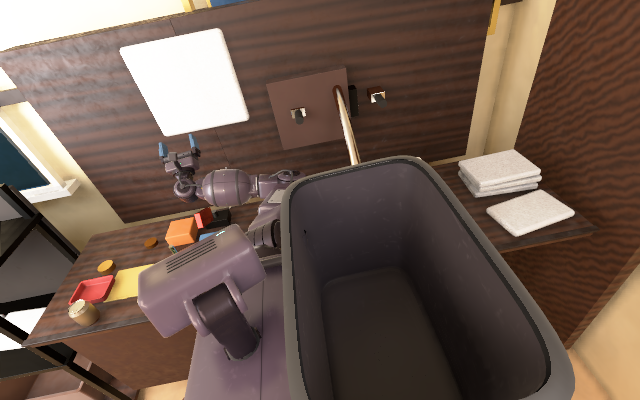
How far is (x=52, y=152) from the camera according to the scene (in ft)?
5.443

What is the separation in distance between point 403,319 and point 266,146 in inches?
48.38

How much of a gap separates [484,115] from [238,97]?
4.733ft

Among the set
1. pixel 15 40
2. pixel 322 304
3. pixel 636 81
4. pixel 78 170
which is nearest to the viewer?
pixel 322 304

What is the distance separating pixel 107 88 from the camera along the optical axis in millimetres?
1301

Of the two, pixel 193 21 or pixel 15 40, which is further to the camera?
pixel 15 40

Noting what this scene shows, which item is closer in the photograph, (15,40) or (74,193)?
(15,40)

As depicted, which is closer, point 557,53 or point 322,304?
point 322,304

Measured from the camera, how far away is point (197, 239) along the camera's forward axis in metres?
1.357

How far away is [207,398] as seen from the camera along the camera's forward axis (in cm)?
38.7

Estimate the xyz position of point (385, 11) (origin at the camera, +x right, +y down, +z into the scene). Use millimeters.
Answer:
(268, -771, 1252)

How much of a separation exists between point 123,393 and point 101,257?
0.883 meters

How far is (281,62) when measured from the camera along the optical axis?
1.323m

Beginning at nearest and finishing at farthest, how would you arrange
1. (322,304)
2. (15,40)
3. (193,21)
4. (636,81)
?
(322,304) < (636,81) < (193,21) < (15,40)

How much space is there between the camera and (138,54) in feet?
4.014

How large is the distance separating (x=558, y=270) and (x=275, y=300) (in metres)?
1.555

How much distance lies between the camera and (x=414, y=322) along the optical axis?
501 mm

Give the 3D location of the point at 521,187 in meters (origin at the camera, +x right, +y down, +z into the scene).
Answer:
(0.830, -0.051, 1.260)

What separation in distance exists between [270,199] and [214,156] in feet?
2.979

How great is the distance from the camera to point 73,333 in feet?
3.534

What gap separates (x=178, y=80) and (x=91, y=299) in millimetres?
931

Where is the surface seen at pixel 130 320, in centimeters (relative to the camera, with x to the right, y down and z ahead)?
(-67.0, 42.6, 108.2)

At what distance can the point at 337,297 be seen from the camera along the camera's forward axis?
0.562 metres
